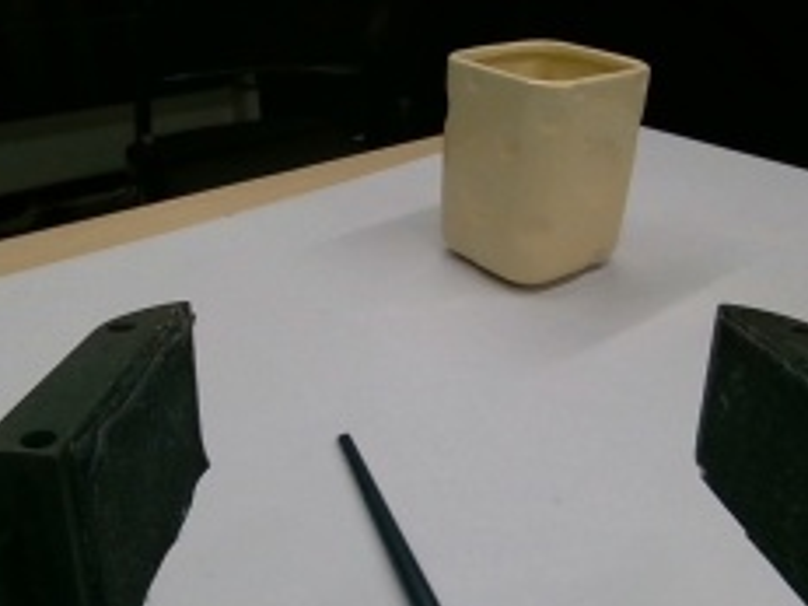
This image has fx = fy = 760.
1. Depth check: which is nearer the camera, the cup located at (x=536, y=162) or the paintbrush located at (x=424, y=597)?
The paintbrush.
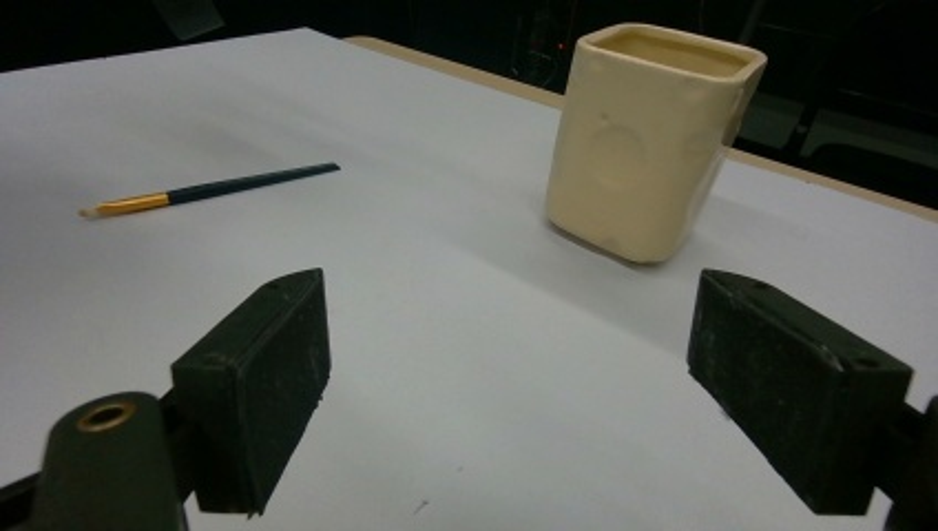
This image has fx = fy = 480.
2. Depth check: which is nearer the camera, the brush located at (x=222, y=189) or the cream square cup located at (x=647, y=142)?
The cream square cup.
